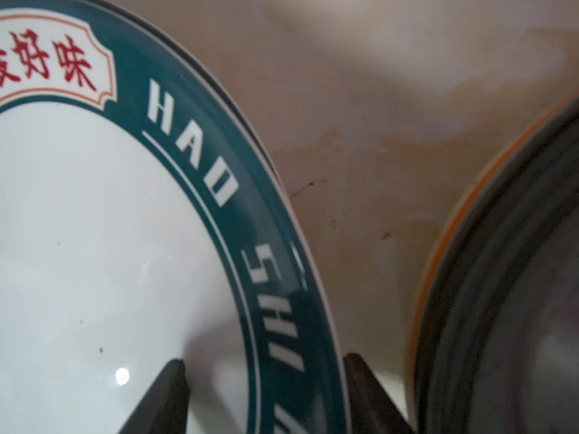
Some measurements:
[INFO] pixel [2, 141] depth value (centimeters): 10.5
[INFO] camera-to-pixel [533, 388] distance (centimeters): 9.1
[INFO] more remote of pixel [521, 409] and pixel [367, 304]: pixel [367, 304]
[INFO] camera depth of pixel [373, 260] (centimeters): 11.6
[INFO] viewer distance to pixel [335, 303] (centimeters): 12.1
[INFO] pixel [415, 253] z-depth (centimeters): 11.3
